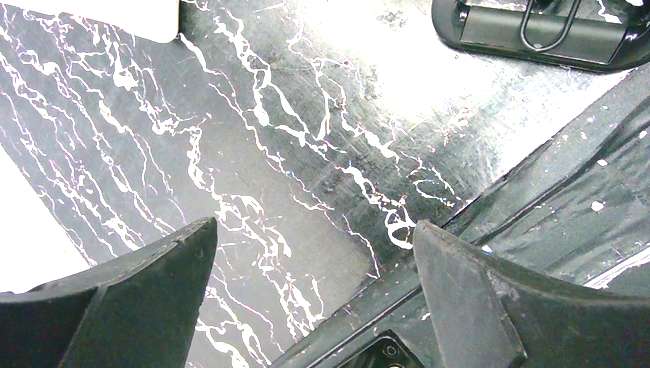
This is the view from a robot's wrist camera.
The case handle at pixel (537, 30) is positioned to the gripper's right.
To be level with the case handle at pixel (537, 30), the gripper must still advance 12.5 cm.
